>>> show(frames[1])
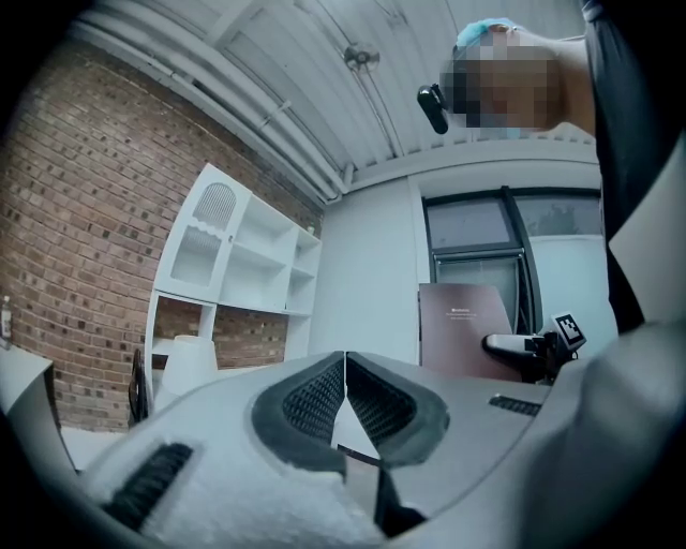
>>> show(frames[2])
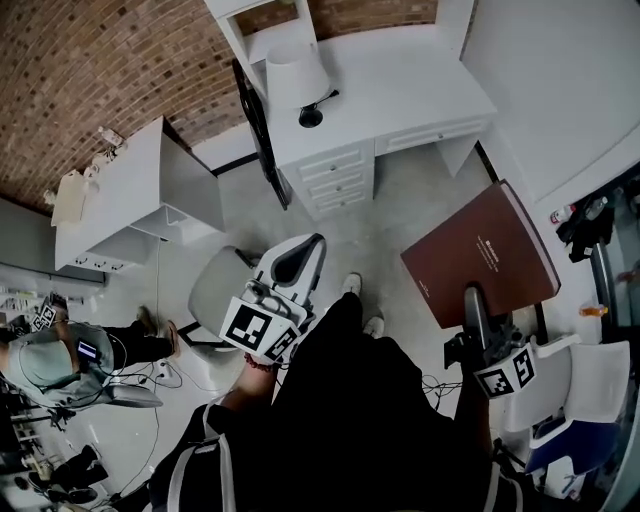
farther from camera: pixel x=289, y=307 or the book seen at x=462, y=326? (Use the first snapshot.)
Of the pair pixel x=289, y=307 and the book seen at x=462, y=326, the one farther out is pixel x=289, y=307.
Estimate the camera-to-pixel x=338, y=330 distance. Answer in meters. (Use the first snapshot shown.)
From where the picture was taken, pixel x=338, y=330 is about 1.40 metres away.
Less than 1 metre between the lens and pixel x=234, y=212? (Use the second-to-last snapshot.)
Yes.
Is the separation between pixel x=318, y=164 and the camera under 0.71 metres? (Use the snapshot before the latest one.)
No.
